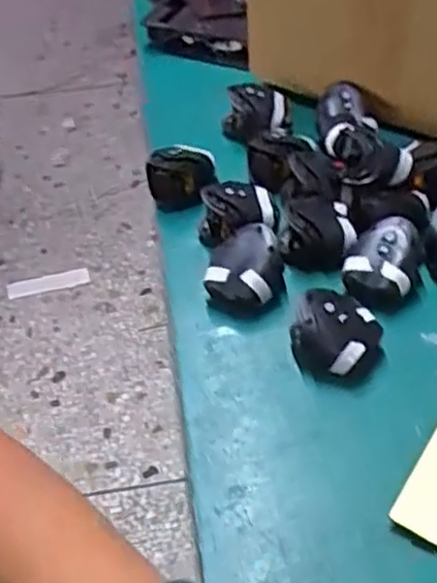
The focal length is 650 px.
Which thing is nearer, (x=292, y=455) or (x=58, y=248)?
(x=292, y=455)

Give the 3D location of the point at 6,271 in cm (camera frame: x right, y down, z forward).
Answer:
(-52.0, -3.8, 169.8)

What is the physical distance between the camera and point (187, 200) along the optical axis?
578 millimetres

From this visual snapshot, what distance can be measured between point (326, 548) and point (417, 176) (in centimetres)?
31.2

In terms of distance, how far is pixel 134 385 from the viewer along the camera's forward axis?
1394 mm

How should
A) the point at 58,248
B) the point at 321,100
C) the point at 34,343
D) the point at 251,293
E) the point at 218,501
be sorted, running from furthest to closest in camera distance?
1. the point at 58,248
2. the point at 34,343
3. the point at 321,100
4. the point at 251,293
5. the point at 218,501

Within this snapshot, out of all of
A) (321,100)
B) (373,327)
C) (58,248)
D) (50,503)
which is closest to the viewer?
(50,503)

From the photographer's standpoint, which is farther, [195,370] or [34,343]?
[34,343]

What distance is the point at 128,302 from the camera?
5.105 ft

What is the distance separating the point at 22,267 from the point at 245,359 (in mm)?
1364

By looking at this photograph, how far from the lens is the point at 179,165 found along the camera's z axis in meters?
0.59

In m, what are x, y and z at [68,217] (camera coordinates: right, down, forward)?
(-0.388, -0.180, 1.815)

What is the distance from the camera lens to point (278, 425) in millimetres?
421

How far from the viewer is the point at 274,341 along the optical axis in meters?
0.47

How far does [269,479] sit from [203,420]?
62 millimetres

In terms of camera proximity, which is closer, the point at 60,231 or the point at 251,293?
the point at 251,293

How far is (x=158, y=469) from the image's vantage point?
4.055ft

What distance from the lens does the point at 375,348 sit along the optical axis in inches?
17.54

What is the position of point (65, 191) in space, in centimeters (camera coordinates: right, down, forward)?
(-41.4, -25.8, 191.3)

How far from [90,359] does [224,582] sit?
1146mm

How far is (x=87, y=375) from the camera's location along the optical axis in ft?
4.67

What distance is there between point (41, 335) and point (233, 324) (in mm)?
1086

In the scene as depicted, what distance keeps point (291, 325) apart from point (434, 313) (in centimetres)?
10.6
